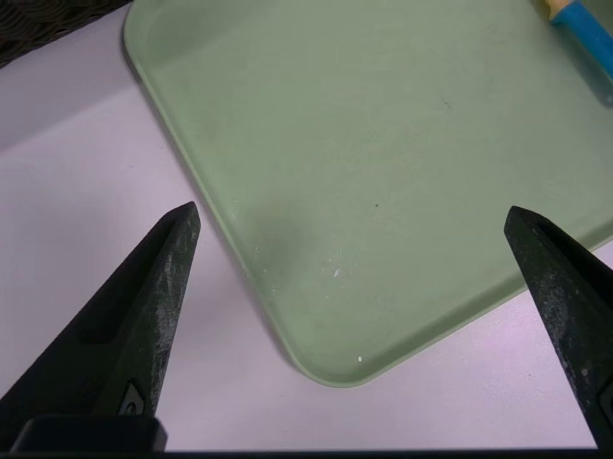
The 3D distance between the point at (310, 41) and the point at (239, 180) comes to 10 centimetres.
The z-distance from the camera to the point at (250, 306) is 25 centimetres.
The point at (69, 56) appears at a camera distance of 26 centimetres.
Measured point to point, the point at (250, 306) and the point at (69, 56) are 19 centimetres apart.
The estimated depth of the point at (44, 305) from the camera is 25 centimetres.
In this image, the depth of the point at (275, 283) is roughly 25 centimetres.
